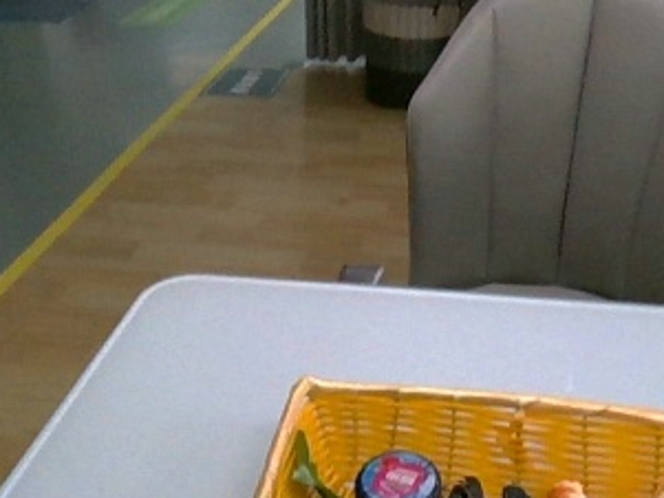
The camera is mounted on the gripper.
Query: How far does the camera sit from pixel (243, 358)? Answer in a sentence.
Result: Relative to the camera, pixel (243, 358) sits at a depth of 72.8 centimeters.
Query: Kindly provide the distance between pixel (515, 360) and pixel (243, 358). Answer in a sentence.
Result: The Euclidean distance from pixel (515, 360) to pixel (243, 358) measures 22.3 centimeters.
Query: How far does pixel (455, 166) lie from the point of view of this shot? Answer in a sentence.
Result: The depth of pixel (455, 166) is 113.1 centimeters.
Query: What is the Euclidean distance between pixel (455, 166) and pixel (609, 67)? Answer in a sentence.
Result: Pixel (455, 166) and pixel (609, 67) sit about 22.2 centimeters from each other.
